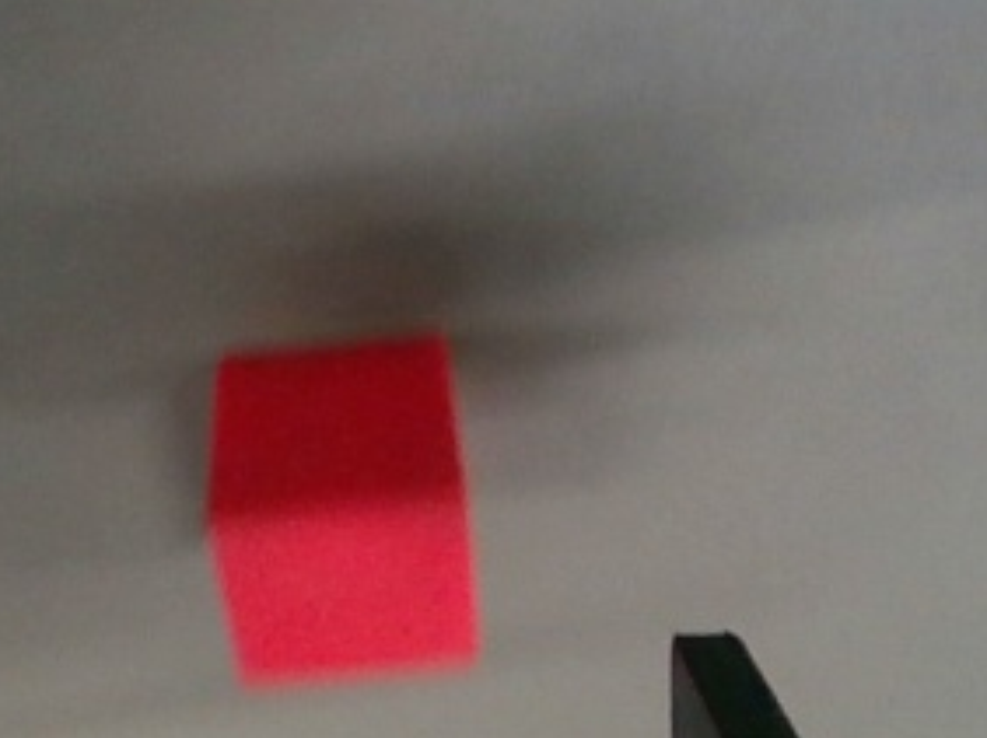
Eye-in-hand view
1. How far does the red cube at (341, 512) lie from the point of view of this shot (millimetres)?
Approx. 170 mm.
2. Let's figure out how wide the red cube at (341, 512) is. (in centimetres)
Approx. 3.3 cm.
